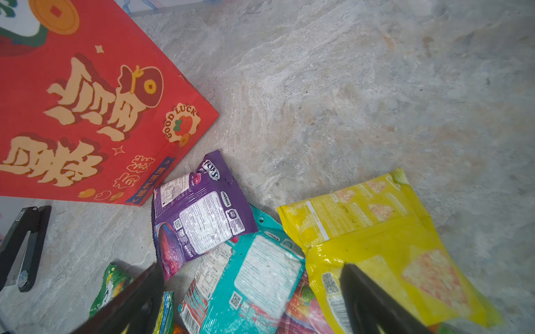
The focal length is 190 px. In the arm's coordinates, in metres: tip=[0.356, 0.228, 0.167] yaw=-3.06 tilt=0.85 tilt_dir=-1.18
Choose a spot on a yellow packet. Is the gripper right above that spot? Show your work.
Yellow packet: at (376, 231)
Where the gripper would land: (289, 253)
Gap right in the picture ≈ 0.081 m
Gap up in the picture ≈ 0.019 m
Picture right, in the arm's axes = (cos(yaw), sin(yaw)) = (cos(-3.06), sin(-3.06)) = (-0.997, -0.082)
Picture up, in the arm's axes = (-sin(yaw), cos(yaw)) = (0.082, -0.997)
Move = gap right * picture right + gap up * picture up = 0.081 * (-0.997, -0.082) + 0.019 * (0.082, -0.997) = (-0.079, -0.026) m
New position = tip + move = (0.356, 0.228) + (-0.079, -0.026) = (0.277, 0.202) m
Distance to move = sqrt((-0.079)^2 + (-0.026)^2) = 0.083 m
Lined up (within 0.02 m)? 0.083 >= 0.02, so no
